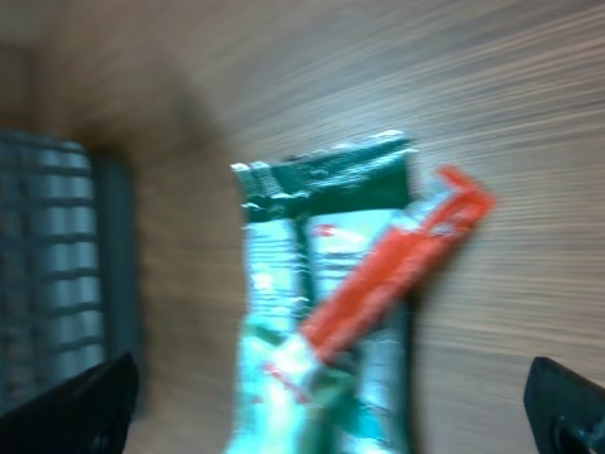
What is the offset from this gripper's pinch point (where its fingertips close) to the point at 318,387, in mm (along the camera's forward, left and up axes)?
(134, -3, -55)

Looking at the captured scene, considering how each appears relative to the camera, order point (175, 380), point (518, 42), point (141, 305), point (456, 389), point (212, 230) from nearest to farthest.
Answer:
point (518, 42), point (456, 389), point (212, 230), point (175, 380), point (141, 305)

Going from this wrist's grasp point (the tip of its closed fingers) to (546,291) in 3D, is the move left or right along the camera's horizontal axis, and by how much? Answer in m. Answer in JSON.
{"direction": "right", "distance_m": 0.106}

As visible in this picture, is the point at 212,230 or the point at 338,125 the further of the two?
the point at 212,230

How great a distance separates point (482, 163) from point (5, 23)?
755 millimetres

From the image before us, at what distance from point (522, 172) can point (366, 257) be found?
87 millimetres

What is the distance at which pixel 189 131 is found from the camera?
1.231ft

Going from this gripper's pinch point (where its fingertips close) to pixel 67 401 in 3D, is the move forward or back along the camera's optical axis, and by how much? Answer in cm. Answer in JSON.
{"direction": "back", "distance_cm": 2.1}

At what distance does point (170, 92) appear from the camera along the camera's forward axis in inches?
15.48

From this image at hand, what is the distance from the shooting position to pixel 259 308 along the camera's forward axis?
299 mm

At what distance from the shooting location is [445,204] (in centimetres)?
20.2

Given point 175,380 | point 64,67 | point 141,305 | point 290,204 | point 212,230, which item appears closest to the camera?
point 290,204

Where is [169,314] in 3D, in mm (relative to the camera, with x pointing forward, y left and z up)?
(423, 133, -88)

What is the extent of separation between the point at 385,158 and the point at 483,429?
0.505 ft

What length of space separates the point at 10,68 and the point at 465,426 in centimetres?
81.9

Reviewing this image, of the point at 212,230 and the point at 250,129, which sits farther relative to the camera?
the point at 212,230

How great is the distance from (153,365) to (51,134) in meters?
0.405

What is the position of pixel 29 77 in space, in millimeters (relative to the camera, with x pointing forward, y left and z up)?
(694, 444, 244)

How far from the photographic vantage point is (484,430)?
20.3cm

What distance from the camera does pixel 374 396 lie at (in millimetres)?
226

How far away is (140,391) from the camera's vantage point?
0.485m

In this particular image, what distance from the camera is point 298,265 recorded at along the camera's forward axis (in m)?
0.271

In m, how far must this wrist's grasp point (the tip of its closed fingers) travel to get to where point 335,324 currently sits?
0.124

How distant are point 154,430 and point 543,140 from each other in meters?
0.479

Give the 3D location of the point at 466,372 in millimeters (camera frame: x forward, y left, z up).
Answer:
(208, -86, -76)

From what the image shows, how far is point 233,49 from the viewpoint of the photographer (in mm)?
324
